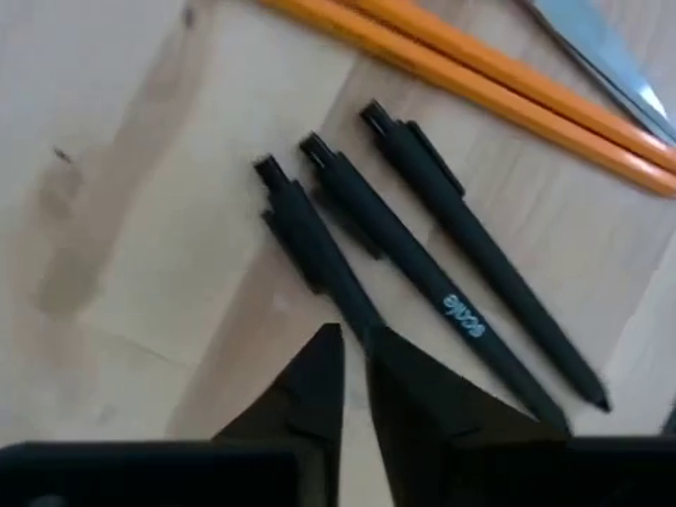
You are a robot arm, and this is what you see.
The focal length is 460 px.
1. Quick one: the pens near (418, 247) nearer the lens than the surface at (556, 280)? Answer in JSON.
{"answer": true}
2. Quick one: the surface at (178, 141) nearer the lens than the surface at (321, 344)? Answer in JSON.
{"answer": false}
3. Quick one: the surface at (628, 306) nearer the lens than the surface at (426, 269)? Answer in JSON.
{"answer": false}
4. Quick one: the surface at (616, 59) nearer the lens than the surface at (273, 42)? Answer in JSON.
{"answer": false}
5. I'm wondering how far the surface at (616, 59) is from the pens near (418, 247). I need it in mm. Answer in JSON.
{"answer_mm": 97}
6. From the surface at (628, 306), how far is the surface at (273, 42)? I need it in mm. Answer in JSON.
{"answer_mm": 162}
